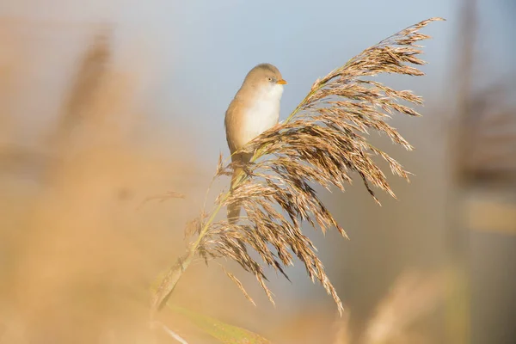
the reed plume @ column 307, row 165 to the surface at column 42, row 114 dist (metres) = 0.214
the surface at column 146, row 209 → the bird @ column 252, row 117 length (metres) = 0.127
viewer distance to the reed plume @ column 307, row 165 (metres) = 0.656
point-to-point distance the surface at column 273, row 260–the surface at column 376, row 66 (metres) = 0.182
the surface at column 376, row 66 distance to camera (metres) = 0.666
closest between the bird @ column 252, row 117 and the surface at column 42, row 114 = surface at column 42, row 114
the surface at column 146, row 209 depth (metres) = 0.700
depth reading for the surface at column 273, row 260 (metres) = 0.650
